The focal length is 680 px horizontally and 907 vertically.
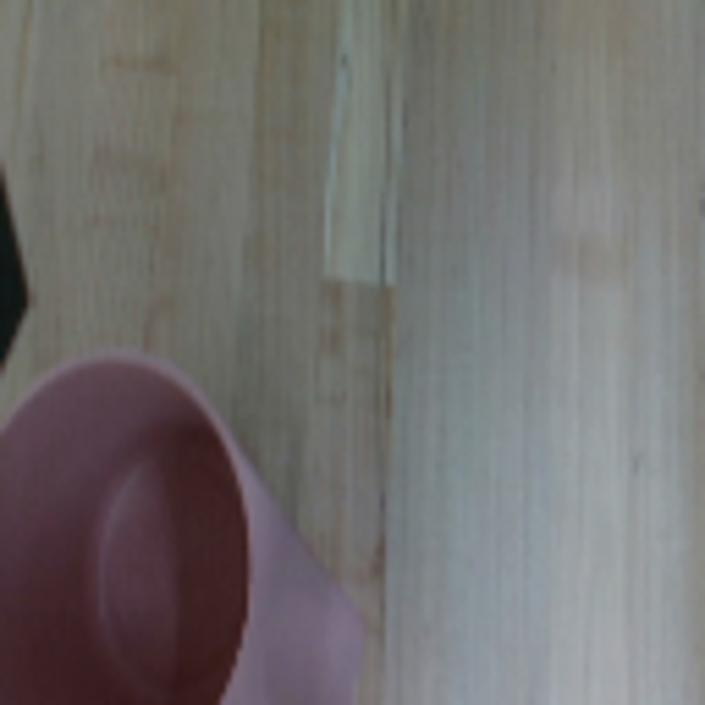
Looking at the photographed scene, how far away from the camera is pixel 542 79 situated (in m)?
0.306

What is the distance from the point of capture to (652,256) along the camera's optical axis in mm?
295

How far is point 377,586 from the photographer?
0.274m

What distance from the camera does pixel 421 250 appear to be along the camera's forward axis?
0.294 m

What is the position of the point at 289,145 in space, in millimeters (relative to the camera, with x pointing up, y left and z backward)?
(68, 28, -300)

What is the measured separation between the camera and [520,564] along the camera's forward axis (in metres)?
0.276

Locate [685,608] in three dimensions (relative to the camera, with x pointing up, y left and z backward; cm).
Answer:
(-7.7, -13.3, -27.4)

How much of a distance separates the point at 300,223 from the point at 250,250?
2.3 cm

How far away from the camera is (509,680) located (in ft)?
0.884

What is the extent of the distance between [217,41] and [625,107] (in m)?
0.183

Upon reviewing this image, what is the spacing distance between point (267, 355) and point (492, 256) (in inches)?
4.02

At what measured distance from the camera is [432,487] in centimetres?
28.0

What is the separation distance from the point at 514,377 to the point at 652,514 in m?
0.068

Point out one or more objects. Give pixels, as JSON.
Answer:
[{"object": "pink cup", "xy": [140, 553]}]

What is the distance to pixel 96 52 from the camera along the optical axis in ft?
1.001
